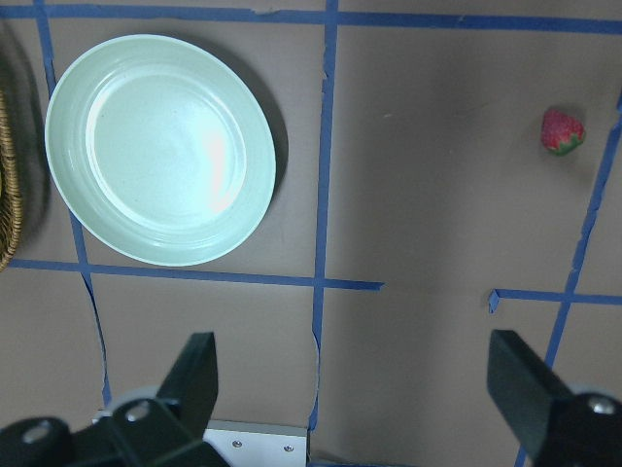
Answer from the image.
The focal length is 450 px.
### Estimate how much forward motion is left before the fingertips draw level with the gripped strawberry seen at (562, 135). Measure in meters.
Around 0.211 m to go.

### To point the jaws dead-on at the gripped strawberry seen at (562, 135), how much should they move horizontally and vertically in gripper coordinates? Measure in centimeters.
It's 17.1 cm right and 7.2 cm up.

